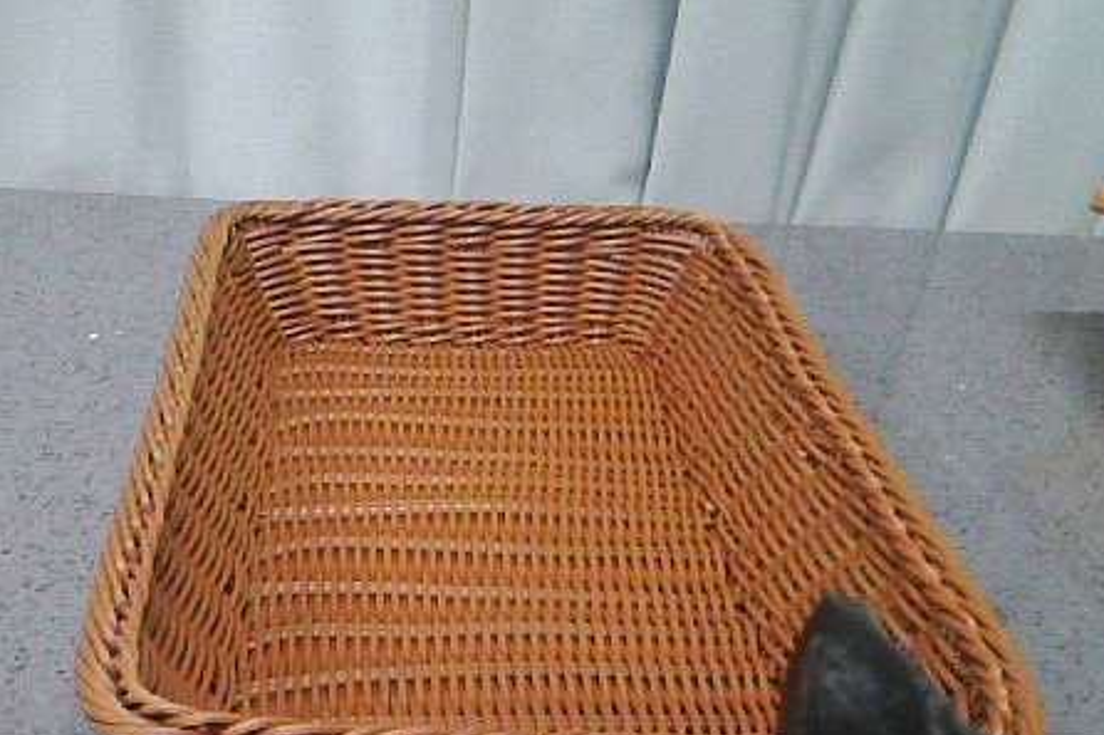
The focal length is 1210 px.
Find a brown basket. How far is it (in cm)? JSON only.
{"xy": [503, 486], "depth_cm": 47.1}
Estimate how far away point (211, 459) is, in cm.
41.8
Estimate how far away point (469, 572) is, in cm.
42.5
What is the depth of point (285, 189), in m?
0.73
